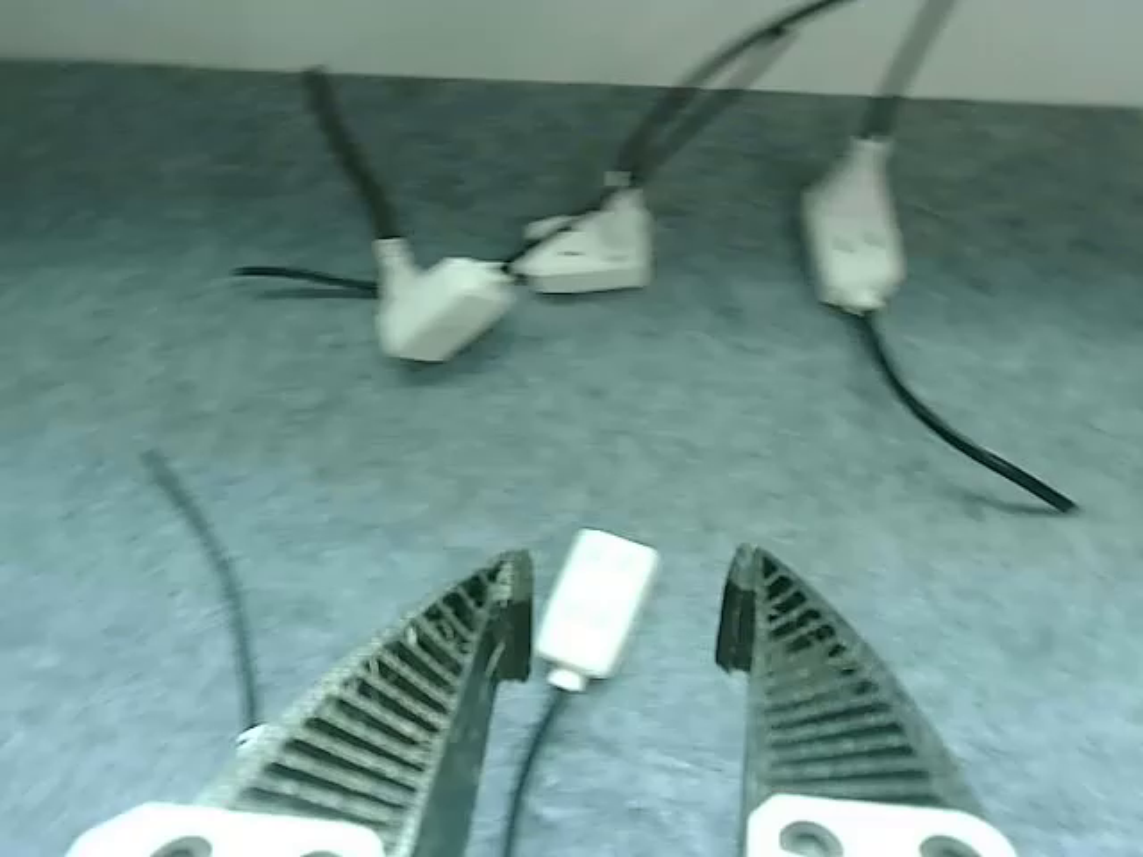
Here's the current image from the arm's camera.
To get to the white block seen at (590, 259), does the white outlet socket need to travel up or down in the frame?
up
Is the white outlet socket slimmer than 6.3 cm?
yes
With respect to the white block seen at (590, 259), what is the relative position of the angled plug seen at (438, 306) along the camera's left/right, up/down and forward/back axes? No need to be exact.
6 cm to the left, then 2 cm down, then 1 cm back
